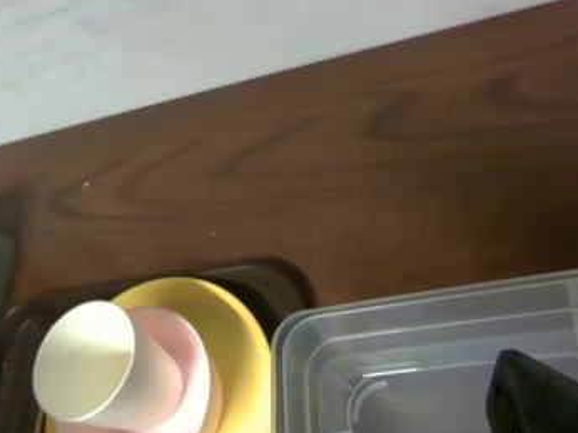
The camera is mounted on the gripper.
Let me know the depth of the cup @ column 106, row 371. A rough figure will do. Looks like 34 centimeters.
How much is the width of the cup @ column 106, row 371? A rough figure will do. Close to 9 centimeters.
